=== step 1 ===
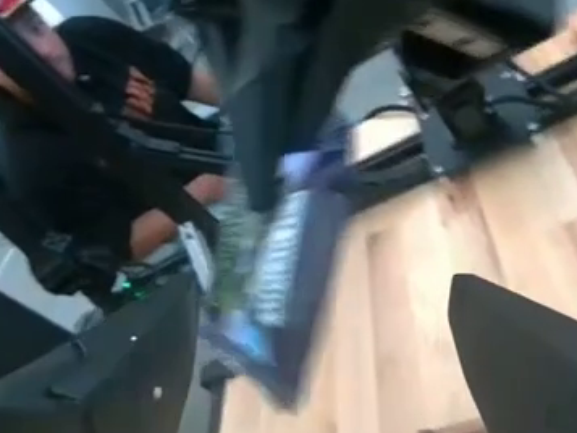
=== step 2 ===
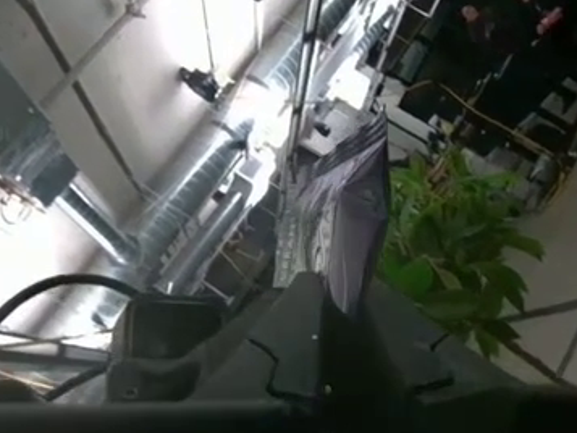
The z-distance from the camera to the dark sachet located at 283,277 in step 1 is 0.142 m.
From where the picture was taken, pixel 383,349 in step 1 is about 0.519 m away.
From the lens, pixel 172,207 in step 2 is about 4.372 m away.
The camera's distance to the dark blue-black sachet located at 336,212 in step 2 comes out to 0.093 m.
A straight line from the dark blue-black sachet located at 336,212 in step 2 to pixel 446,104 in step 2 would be 5.009 m long.
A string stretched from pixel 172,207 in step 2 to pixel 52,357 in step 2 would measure 1.671 m.
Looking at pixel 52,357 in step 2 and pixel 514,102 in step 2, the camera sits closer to pixel 52,357 in step 2.
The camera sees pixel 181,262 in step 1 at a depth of 0.815 m.
